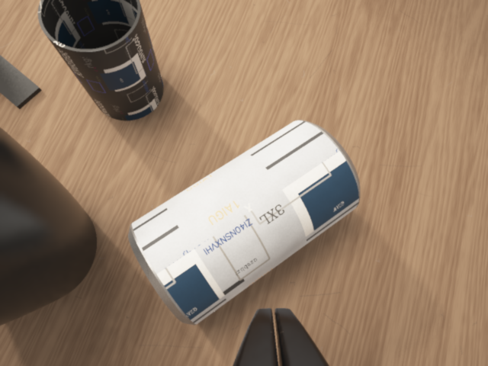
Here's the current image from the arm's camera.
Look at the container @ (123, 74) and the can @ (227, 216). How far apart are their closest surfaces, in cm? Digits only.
7.4
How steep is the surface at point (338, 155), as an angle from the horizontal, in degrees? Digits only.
6
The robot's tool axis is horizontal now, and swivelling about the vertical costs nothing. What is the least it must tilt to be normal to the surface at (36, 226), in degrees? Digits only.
4
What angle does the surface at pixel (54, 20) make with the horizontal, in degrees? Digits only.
90
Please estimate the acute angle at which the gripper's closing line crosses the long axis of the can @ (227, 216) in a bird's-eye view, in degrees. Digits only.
34
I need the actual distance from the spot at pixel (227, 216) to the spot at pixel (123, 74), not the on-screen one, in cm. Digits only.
10.6
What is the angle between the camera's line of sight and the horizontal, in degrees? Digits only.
74
